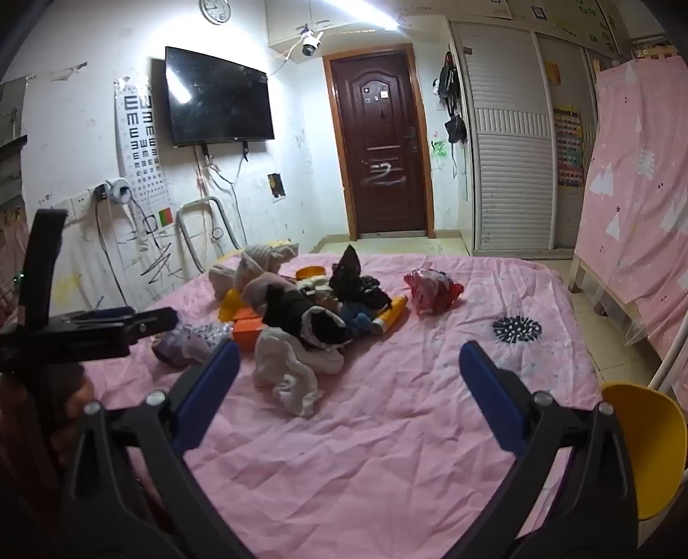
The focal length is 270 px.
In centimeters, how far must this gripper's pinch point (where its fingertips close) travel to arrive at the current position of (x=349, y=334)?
9.1

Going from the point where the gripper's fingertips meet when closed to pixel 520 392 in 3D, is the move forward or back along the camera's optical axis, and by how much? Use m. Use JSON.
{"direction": "back", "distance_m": 0.061}

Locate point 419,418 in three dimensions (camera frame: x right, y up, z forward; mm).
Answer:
(47, -98, 152)

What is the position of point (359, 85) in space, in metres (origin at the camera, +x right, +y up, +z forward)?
(0.112, 1.851, 2.174)

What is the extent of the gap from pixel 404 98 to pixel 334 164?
3.251 feet

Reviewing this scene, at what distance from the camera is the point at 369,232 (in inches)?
111.00

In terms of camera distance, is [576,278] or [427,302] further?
[576,278]

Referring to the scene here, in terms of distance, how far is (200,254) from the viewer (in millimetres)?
1150

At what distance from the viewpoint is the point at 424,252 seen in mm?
2318

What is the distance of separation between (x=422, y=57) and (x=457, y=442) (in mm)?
2808

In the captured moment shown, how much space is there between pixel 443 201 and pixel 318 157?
4.380ft

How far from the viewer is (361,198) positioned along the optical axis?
267.5 centimetres

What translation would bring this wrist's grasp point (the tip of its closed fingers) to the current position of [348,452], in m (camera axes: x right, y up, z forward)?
(-0.001, -0.075, 0.006)

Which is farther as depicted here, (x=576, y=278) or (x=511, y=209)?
(x=511, y=209)

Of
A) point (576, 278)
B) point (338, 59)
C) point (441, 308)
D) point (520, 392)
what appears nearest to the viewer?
point (520, 392)

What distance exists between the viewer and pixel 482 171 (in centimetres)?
170.4

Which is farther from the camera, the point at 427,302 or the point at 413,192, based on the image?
the point at 413,192

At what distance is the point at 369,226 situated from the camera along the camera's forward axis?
2.787 meters

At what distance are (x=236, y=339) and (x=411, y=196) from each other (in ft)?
8.424

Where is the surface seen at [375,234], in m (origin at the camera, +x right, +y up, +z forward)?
(0.285, 0.394, 2.814)

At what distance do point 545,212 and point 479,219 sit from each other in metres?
0.606

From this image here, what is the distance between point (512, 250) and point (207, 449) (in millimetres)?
2306

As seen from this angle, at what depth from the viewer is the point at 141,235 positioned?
0.819m

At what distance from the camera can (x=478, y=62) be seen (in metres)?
1.325

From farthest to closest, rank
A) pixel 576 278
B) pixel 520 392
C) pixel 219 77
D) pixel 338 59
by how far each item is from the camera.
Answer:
pixel 338 59
pixel 576 278
pixel 219 77
pixel 520 392

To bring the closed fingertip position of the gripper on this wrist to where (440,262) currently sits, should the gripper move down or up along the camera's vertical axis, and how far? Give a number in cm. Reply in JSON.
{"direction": "up", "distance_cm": 4.8}

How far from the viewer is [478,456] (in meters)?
0.115
